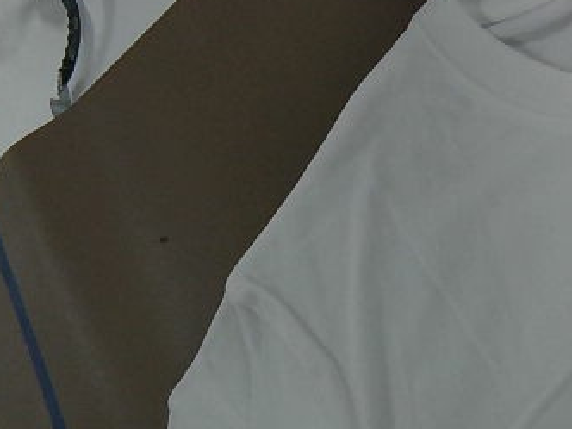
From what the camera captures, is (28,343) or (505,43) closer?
(505,43)

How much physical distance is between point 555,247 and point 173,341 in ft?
0.703

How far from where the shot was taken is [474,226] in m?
0.344

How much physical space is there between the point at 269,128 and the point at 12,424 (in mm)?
249

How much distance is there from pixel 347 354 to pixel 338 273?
39 mm

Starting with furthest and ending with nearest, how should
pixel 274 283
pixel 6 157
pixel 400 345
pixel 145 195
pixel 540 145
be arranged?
pixel 6 157 → pixel 145 195 → pixel 274 283 → pixel 400 345 → pixel 540 145

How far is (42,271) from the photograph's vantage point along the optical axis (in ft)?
1.658

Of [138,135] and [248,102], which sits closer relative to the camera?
[248,102]

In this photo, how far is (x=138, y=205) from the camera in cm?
46.5

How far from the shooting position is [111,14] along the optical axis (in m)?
0.660

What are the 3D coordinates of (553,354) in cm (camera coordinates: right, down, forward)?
(10.9, 5.7, 31.5)

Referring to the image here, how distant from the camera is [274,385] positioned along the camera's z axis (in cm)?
39.3

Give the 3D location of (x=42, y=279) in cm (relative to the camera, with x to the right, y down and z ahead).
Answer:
(-14.8, 4.0, 50.4)

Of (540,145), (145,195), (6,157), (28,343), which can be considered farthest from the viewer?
(6,157)

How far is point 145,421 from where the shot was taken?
44.0 centimetres

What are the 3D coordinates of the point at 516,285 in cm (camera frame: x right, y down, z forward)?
(9.7, 3.0, 32.9)

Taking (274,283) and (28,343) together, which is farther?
(28,343)

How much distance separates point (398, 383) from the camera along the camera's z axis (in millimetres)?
355

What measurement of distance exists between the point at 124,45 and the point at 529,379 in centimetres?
44.5

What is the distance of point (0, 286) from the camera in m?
0.525

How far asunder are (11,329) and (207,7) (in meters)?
0.234

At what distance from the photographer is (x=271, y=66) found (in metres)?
0.422

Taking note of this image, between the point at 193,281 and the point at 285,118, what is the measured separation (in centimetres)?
10.1
